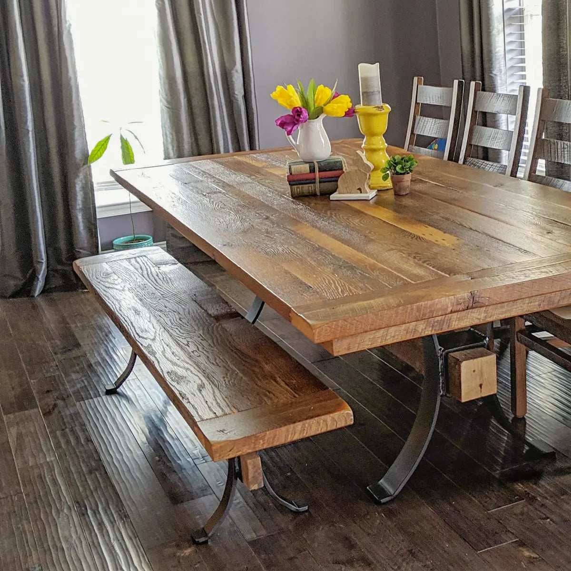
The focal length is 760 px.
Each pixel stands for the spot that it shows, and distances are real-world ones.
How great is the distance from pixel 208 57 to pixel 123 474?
2616 millimetres

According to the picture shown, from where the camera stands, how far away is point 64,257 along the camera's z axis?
4242 mm

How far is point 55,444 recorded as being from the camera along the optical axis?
2568mm

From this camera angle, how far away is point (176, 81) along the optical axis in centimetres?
423

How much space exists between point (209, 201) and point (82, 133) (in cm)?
179

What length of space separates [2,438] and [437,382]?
1.52 m

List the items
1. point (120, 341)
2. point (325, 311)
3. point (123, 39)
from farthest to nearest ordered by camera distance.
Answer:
point (123, 39), point (120, 341), point (325, 311)

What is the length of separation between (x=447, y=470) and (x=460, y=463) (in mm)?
57

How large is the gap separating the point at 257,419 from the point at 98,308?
7.88 ft

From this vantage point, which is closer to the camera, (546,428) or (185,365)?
(185,365)

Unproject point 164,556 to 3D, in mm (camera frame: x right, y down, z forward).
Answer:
(-310, 697, 1958)

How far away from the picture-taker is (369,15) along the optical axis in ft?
15.5

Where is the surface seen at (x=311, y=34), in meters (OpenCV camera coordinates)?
(0.16, -1.52, 4.59)

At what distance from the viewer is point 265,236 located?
83.8 inches

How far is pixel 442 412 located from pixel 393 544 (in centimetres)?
74

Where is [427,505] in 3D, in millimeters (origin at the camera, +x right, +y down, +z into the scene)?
(387, 598, 2074)

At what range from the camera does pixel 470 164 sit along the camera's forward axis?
312 cm

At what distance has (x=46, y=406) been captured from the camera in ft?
9.36

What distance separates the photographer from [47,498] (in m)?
2.25

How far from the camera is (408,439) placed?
219 cm

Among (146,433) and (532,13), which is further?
(532,13)

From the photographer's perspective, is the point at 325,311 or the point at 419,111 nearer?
the point at 325,311

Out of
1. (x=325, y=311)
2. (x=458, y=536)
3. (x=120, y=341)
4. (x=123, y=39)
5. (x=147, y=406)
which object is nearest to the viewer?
(x=325, y=311)
